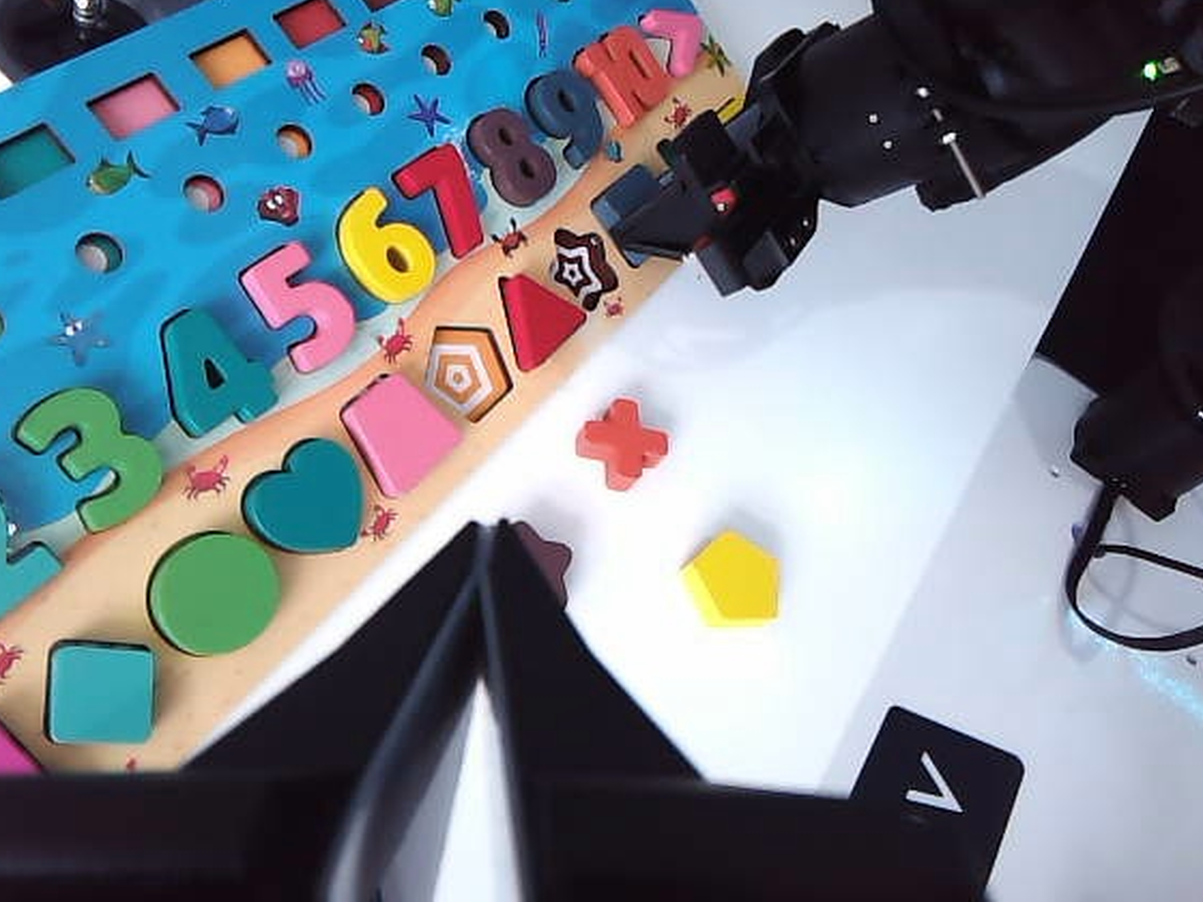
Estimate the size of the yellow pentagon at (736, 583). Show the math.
Physical size ≈ 3.3 cm
Opposite edges: (713, 540), (758, 623)
Apparent size = √((758 - 713)² + (623 - 540)²) = 94 px
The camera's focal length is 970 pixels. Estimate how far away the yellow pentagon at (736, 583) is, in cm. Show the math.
Distance = focal length · physical size / apparent size = 970 · 3.3 / 94 = 34.1 cm
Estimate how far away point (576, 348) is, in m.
0.374
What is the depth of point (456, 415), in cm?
34.0
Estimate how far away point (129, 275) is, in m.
0.288
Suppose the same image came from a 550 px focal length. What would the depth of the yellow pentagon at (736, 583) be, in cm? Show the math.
Distance = focal length · physical size / apparent size = 550 · 3.3 / 94 = 19.3 cm
